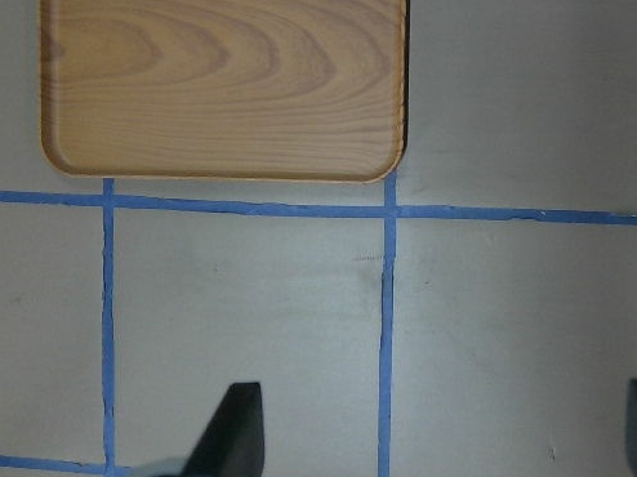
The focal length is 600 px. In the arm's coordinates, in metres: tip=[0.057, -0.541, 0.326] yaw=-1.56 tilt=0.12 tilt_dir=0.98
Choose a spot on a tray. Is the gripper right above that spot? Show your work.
Tray: pixel (223, 41)
Spot straight below the gripper: (449, 234)
Offset right in the picture ~ -0.185 m
Offset up in the picture ~ 0.161 m
Picture right, in the arm's axes = (cos(yaw), sin(yaw)) = (cos(-1.56), sin(-1.56)) = (0.011, -1.000)
Picture up, in the arm's axes = (-sin(yaw), cos(yaw)) = (1.000, 0.011)
Move = offset right * picture right + offset up * picture up = -0.185 * (0.011, -1.000) + 0.161 * (1.000, 0.011) = (0.159, 0.187) m
New position = tip + move = (0.057, -0.541) + (0.159, 0.187) = (0.216, -0.354) m
Length of the move = sqrt(0.159**2 + 0.187**2) = 0.245 m
Lined up (within 0.02 m)? 0.245 >= 0.02, so no
